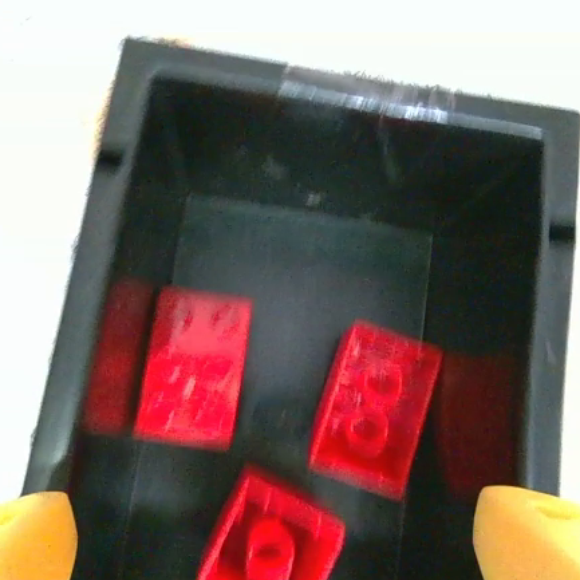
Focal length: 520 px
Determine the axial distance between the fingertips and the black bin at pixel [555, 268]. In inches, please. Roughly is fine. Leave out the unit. 2
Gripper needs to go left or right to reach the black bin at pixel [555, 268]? right
